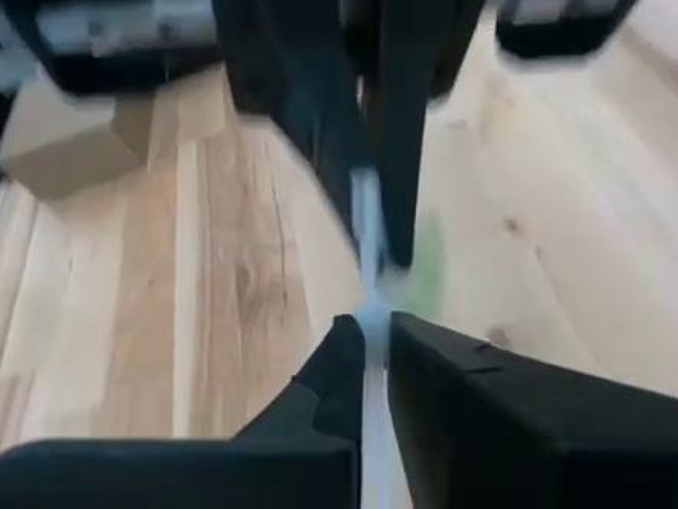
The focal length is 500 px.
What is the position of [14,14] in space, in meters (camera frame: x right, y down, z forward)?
(-0.086, -0.063, 0.125)

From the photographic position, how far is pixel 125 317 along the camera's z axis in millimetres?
325

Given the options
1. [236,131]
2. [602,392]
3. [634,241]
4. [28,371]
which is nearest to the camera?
[602,392]

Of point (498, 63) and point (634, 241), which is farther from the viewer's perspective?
point (498, 63)

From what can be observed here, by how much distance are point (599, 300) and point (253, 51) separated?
0.705 feet

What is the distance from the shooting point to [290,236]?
1.079 ft

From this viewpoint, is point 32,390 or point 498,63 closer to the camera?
point 32,390

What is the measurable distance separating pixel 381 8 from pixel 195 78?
0.392 metres

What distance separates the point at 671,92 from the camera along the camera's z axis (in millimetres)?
319

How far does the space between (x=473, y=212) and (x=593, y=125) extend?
0.100 meters

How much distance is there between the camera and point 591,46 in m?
0.167

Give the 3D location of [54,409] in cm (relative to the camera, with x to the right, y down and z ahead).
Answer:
(-17.7, 9.6, 29.8)

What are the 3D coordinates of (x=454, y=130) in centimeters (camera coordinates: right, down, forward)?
(8.0, -8.7, 34.6)

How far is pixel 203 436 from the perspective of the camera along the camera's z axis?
0.266 meters

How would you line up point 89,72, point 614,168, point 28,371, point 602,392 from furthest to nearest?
point 28,371
point 614,168
point 89,72
point 602,392

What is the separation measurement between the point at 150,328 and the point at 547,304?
0.238 metres

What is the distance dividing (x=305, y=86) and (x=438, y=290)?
0.613 ft

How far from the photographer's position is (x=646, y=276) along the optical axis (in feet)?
0.843

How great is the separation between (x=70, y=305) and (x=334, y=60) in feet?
1.002

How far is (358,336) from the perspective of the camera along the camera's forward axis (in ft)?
0.304

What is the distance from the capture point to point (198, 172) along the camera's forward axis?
1.271 feet

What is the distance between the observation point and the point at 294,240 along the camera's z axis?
1.070 feet

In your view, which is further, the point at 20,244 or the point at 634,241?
the point at 20,244
